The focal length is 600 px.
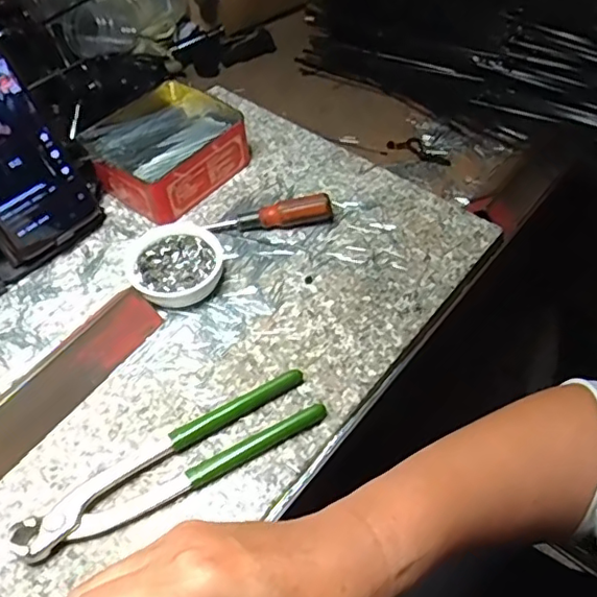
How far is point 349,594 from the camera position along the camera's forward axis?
229mm

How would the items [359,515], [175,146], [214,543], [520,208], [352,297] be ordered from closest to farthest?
[214,543]
[359,515]
[352,297]
[175,146]
[520,208]

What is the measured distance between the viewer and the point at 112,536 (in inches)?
14.80

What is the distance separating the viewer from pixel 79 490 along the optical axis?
387mm

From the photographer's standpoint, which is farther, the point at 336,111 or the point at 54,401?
the point at 336,111

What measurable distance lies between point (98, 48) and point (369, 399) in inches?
19.80

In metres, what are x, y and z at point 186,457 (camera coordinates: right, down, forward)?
(-0.074, 0.106, 0.404)

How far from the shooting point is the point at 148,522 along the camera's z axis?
38.1cm

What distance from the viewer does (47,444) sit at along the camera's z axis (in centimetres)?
41.6

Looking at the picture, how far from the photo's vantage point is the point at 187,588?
0.697ft

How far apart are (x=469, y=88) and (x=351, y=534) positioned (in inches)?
21.20

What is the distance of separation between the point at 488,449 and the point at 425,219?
274 millimetres

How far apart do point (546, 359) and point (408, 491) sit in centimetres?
65.3

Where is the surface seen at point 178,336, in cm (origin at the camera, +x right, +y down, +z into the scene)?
(-9.0, 2.9, 46.5)

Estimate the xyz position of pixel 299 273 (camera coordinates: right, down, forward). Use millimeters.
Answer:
(1, -20, 499)

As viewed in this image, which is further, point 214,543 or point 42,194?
point 42,194

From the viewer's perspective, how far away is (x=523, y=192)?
61.5 cm

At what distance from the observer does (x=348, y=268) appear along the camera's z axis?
0.502m

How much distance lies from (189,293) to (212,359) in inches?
2.20

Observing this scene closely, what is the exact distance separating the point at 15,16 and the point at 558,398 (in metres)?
0.673

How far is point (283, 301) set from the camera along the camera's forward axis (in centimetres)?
48.3

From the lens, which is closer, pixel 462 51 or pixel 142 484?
pixel 142 484

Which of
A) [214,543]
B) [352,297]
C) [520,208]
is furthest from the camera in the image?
[520,208]
